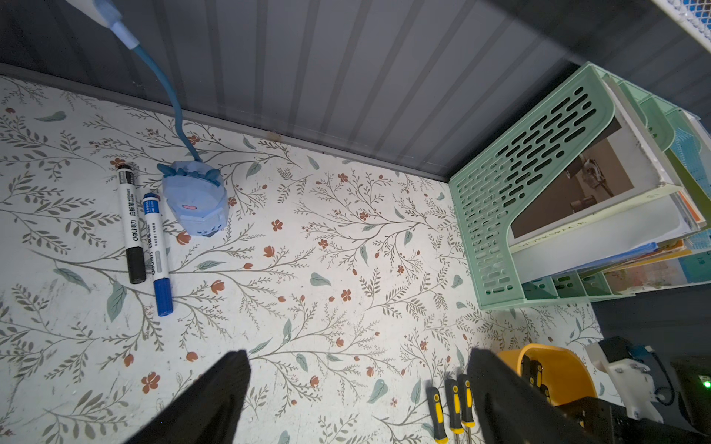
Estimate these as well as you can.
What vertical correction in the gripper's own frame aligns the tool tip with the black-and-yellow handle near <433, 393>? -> down: 268 mm
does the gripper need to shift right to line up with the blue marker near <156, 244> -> no
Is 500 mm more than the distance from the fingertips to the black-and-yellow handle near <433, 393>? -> yes
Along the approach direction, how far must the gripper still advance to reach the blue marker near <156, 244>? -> 185 mm
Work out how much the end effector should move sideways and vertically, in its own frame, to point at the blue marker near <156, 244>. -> left: 230 mm, down: 65 mm
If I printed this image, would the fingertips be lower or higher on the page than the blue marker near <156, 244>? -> lower
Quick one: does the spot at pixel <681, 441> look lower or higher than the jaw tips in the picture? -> lower
